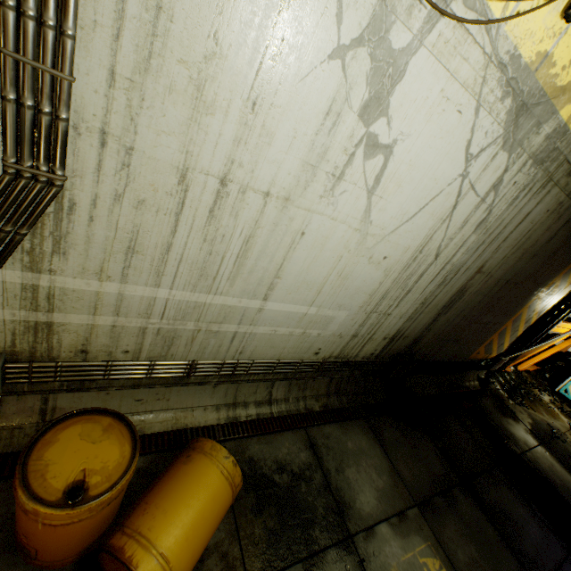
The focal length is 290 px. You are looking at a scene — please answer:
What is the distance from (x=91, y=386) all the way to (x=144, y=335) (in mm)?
971

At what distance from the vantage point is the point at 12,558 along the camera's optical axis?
244 centimetres

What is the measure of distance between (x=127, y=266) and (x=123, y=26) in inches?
67.4

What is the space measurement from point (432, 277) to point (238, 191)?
355 centimetres

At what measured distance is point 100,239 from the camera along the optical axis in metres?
2.38

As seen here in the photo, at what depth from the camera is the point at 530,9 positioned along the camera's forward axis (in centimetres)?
241

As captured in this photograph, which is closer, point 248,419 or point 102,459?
point 102,459

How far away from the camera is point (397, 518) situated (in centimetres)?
425

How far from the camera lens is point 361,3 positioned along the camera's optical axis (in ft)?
6.68

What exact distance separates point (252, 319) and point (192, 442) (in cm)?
155

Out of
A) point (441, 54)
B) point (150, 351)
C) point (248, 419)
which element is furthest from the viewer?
point (248, 419)

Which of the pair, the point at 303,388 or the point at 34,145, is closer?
the point at 34,145

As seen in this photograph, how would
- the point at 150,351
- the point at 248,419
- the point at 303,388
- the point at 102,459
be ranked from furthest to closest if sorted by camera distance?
the point at 303,388, the point at 248,419, the point at 150,351, the point at 102,459

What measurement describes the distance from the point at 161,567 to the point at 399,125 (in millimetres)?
4318

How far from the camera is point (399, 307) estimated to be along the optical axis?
4.81 metres

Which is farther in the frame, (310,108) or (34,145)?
(310,108)

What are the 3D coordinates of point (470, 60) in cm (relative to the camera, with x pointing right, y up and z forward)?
(168, 205, 259)

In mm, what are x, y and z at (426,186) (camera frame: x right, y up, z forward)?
(1648, 1156, 3348)

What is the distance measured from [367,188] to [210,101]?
1755 mm

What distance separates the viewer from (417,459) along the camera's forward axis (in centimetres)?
535

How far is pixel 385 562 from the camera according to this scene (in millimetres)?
3709

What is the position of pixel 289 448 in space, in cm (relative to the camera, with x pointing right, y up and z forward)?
(6, -251, 440)

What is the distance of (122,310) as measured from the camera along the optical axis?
2.88m
